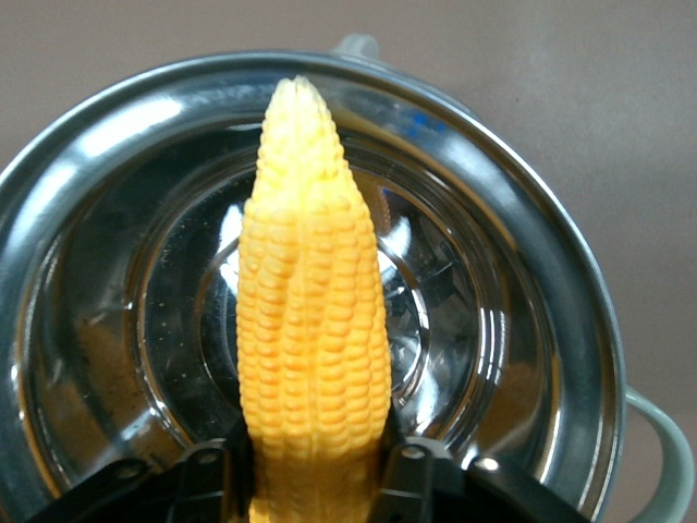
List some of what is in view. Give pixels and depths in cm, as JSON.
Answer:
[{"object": "corn", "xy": [310, 327], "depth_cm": 11.8}]

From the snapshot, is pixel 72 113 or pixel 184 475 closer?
pixel 184 475

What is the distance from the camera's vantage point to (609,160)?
0.814 ft

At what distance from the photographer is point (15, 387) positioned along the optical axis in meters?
0.155

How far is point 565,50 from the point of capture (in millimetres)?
242

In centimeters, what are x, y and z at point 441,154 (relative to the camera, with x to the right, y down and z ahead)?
(3.0, -3.7, 14.2)

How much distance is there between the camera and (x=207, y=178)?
0.171m

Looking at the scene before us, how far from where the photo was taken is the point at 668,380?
0.863 ft

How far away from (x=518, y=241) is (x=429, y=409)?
10.4 centimetres

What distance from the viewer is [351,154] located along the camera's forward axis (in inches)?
6.53

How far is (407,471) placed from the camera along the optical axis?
0.106m

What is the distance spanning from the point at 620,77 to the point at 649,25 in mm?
31

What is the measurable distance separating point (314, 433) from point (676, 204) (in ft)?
0.837

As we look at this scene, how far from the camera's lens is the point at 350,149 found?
16.3 centimetres

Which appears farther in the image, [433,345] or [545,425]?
[433,345]

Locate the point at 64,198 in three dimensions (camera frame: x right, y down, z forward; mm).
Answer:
(-97, -22, 141)

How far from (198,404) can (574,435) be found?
16.6 cm

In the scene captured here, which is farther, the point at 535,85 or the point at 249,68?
the point at 535,85
